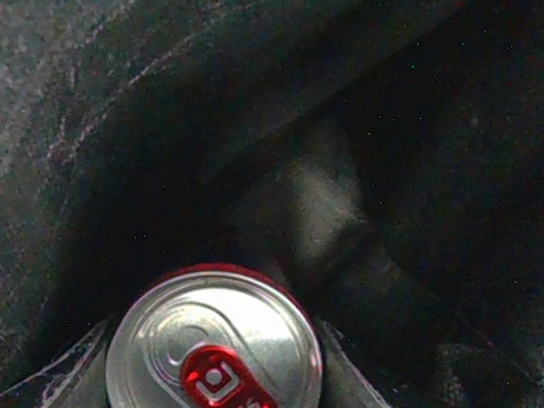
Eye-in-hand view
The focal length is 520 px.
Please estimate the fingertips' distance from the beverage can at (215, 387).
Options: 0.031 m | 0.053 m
0.031 m
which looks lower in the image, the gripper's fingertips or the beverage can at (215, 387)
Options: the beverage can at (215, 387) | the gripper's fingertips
the beverage can at (215, 387)
